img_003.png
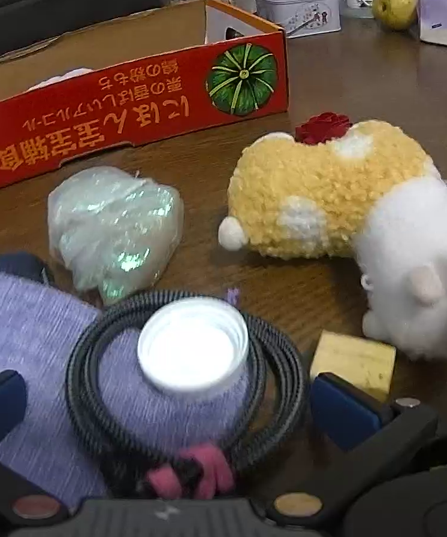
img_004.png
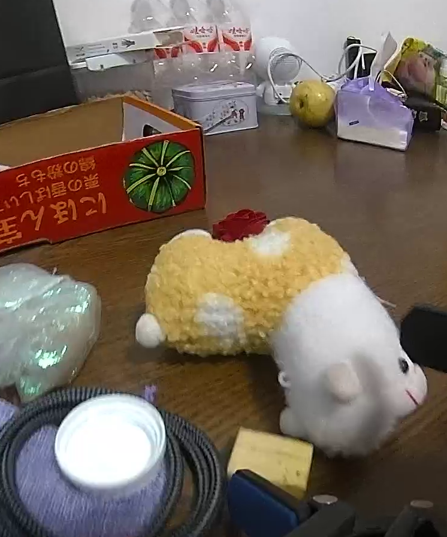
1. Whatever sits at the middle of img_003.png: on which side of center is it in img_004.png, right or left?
Left
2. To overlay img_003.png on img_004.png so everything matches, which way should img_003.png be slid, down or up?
Down
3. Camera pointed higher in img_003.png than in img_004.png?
No
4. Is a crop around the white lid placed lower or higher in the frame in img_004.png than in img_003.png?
Lower
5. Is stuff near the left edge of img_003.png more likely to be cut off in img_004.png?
Yes
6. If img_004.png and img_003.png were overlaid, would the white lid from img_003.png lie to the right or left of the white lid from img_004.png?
Right
